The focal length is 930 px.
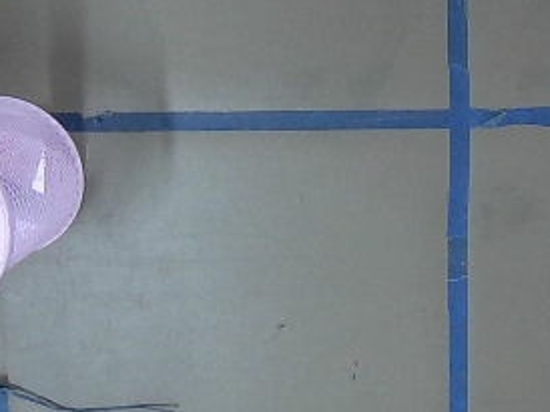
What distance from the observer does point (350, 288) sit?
0.49 m

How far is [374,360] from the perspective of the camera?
499 millimetres

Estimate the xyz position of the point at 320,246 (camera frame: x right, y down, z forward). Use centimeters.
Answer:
(2.4, 2.1, 48.9)

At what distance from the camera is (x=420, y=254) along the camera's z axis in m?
0.48

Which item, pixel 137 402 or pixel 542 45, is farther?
pixel 137 402

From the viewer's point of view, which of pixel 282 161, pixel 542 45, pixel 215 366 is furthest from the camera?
pixel 215 366

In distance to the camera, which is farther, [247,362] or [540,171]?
[247,362]

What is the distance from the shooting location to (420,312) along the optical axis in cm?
48.9

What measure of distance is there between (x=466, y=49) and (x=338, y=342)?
168 millimetres

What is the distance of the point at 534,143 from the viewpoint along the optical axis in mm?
459

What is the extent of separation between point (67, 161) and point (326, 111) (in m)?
0.13

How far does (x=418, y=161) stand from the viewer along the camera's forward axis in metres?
0.47

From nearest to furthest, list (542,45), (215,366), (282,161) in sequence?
(542,45) < (282,161) < (215,366)

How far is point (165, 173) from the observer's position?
0.49m

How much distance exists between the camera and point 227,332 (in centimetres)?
50.7

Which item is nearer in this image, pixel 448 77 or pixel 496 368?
pixel 448 77

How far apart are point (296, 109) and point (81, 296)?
15.2 cm

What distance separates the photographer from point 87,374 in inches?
20.63

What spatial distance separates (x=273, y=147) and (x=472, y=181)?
10.3 cm

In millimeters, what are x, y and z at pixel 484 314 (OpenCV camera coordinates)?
(110, 57, 484)

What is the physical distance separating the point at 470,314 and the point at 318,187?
10.4cm

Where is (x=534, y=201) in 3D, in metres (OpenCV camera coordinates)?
(0.133, -0.002, 0.466)

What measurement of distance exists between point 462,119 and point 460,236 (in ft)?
0.20
